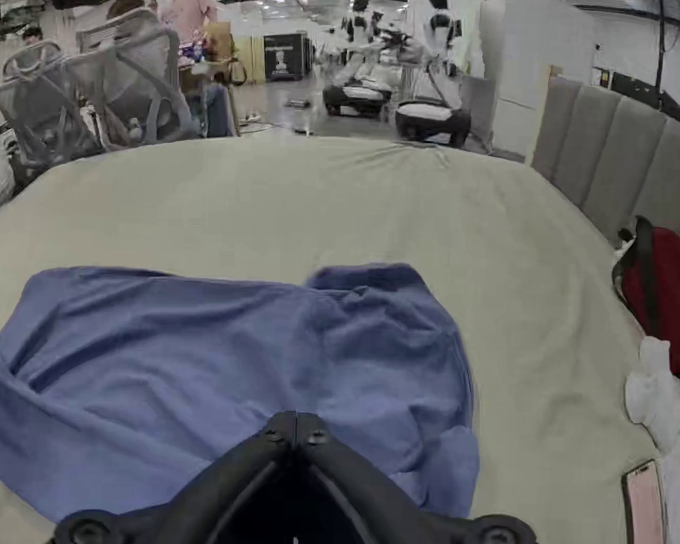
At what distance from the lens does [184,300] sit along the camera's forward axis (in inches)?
11.96

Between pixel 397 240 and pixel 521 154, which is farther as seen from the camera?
pixel 521 154

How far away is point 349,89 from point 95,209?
10.727 feet

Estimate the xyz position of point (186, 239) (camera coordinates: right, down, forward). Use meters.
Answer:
(-0.245, -0.055, 0.429)

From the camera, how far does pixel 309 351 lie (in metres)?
0.257

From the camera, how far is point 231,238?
0.436m

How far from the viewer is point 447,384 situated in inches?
10.17

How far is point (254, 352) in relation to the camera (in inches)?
10.19

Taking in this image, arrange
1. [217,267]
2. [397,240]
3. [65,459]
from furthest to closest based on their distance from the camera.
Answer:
[397,240] > [217,267] > [65,459]

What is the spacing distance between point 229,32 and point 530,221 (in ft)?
6.128

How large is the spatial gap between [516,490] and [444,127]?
9.035 feet

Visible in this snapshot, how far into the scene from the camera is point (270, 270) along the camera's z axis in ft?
1.258

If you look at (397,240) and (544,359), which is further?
(397,240)

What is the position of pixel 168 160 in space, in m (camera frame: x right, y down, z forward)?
(-0.485, -0.331, 0.718)

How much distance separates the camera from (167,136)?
108.9 cm

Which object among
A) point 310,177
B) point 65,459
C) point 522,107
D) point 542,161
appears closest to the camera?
point 65,459

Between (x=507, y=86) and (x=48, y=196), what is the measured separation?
3.270m

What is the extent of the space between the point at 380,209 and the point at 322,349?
0.332 m

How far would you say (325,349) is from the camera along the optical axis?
0.854 ft

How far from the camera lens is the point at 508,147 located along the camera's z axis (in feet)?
8.194

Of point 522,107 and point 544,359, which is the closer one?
point 544,359

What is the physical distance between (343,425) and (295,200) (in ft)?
1.375

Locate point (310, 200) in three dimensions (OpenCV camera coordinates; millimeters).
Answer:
(-54, -133, 538)
